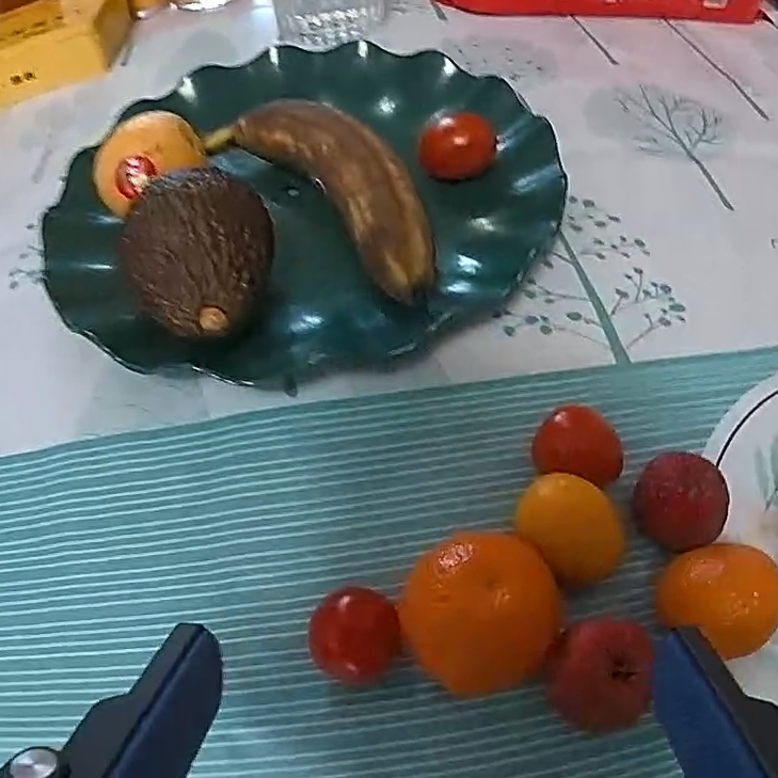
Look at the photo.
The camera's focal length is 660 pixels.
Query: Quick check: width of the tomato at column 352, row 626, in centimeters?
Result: 2.5cm
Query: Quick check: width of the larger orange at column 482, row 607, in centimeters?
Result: 4.4cm
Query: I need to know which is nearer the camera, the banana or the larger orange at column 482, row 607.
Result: the larger orange
